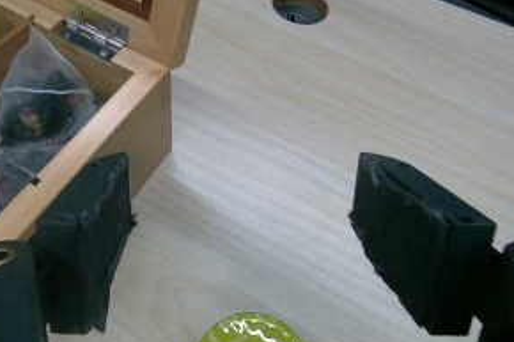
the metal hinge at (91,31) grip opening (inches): 0.7
